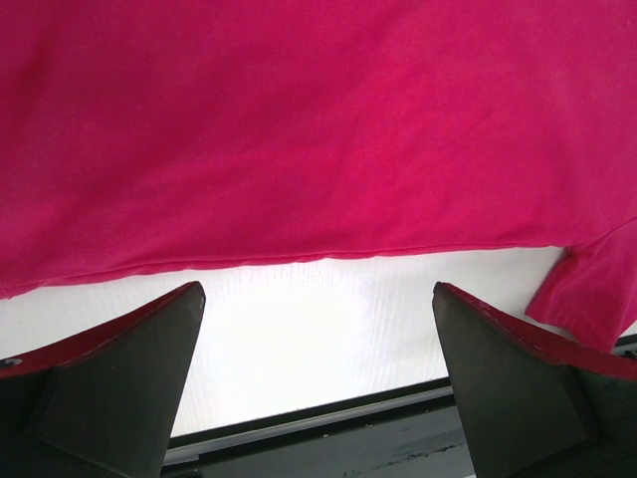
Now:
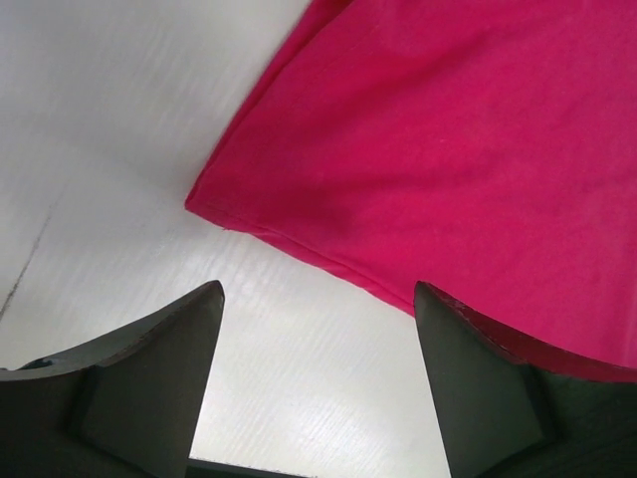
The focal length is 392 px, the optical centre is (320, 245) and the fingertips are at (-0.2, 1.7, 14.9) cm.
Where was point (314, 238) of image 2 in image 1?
[85, 265]
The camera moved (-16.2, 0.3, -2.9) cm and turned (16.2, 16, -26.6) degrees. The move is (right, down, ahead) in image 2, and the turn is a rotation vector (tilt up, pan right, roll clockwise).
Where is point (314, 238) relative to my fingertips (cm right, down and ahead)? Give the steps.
Match in image 1: (85, 265)
Lens distortion: small
Without the rotation = (85, 265) rotated by (-16.2, -16, 26.6) degrees = (-108, 226)
Disparity in x = -108 - 314 = -422 px
Pixels from centre = -108 - 320 = -428 px
Depth = (focal length × move right - pixels from centre × move ahead) / disparity = (392 × (-16.2) - (-428) × (-2.9)) / (-422) = (-6350.4 - 1241.2) / (-422) = -7591.6 / (-422) = 18.0 cm
Right of the camera = (x - centre x) × depth / focal length = (314 - 320) × 18.0 / 392 = -0.3 cm
Down from the camera = (y - centre y) × depth / focal length = (238 - 245) × 18.0 / 392 = -0.3 cm
From the fingertips = (right, down, depth) - fingertips = (-0.3, -0.3, 18.0) - (-0.2, 1.7, 14.9) = (-0.1, -2.0, 3.1) cm
If I closed now, would that point be between the fingertips? no
